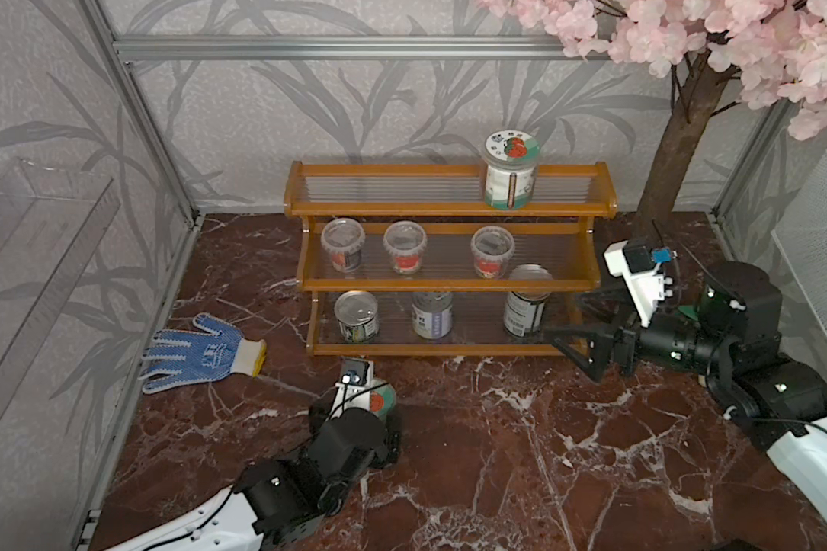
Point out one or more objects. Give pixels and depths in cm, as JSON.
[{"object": "blue dotted work glove", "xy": [177, 359], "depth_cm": 99.3}, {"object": "purple flower seed can", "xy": [433, 314], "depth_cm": 95.7}]
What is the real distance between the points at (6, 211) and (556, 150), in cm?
94.1
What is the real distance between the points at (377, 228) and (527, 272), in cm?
26.0
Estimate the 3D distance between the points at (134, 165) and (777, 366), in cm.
109.0
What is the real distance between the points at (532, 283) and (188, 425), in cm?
61.4
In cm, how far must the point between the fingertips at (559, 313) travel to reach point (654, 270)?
13.3
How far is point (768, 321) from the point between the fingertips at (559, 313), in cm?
22.6
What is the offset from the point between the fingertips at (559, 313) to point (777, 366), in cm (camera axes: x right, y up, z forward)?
18.1, -3.8, -14.0
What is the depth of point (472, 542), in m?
0.809
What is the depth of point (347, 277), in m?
0.955
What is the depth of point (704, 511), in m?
0.837
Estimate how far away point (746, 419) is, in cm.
51.5
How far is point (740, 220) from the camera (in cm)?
122.0
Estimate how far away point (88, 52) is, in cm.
92.4
